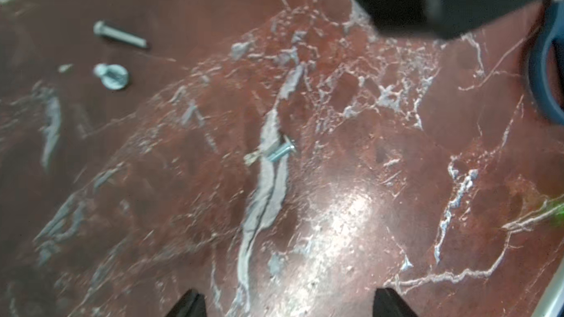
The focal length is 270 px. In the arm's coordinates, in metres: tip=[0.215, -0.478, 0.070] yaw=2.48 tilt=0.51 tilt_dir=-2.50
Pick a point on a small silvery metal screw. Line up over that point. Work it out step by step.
Small silvery metal screw: pixel (288, 148)
Spot straight below the gripper: (273, 245)
Error right in the image ≈ 0.008 m
Error up in the image ≈ 0.050 m
Image right, in the arm's axes = (cos(yaw), sin(yaw)) = (cos(2.48), sin(2.48)) = (-0.789, 0.614)
Image up, in the arm's axes = (-sin(yaw), cos(yaw)) = (-0.614, -0.789)
Move = error right · image right + error up · image up = 0.008 · (-0.789, 0.614) + 0.050 · (-0.614, -0.789) = (-0.037, -0.035) m
Target = tip + move = (0.215, -0.478) + (-0.037, -0.035) = (0.178, -0.513) m
Length of the move = √((-0.037)² + (-0.035)²) = 0.051 m
Lined up before moving (within 0.02 m)? 0.051 ≥ 0.02, so no
